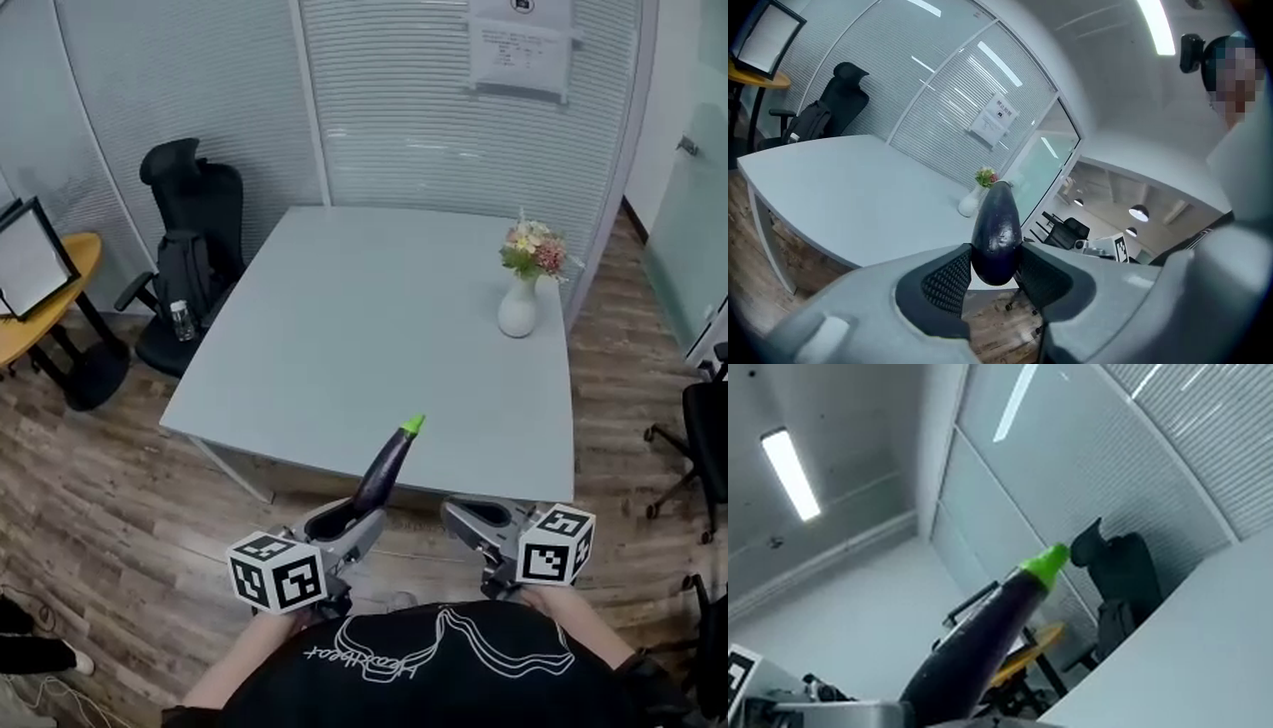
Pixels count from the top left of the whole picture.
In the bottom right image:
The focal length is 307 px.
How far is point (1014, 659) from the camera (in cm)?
193.9
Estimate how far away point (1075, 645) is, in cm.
247.9
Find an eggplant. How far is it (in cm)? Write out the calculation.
Position in the image: (978, 641)
Edges: (963, 621), (1008, 651)
Span in pixels = √((1008 - 963)² + (651 - 621)²) = 54 px
Physical span ≈ 3.0 cm
Depth = focal length · physical span / span in pixels = 307 · 3.0 / 54 = 17.1 cm
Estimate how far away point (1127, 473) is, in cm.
133.7
